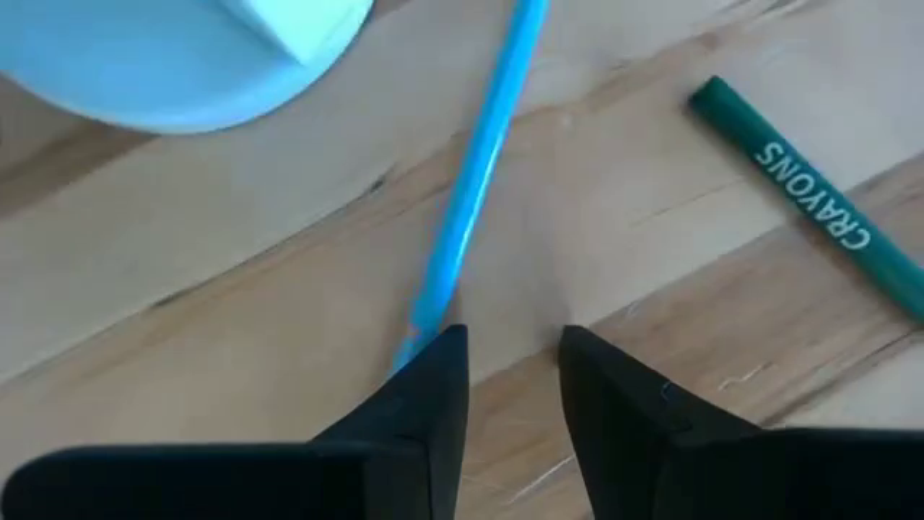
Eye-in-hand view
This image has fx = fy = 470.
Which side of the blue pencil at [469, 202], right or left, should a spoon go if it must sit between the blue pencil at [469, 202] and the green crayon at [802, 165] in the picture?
right
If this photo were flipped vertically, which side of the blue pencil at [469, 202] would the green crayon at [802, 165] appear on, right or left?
right
